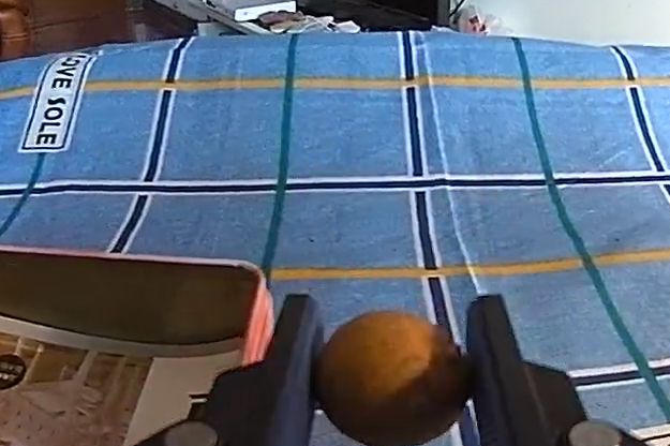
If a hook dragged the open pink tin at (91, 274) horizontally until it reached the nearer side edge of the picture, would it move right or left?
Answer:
left
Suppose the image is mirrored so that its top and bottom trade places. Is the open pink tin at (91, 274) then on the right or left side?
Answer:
left
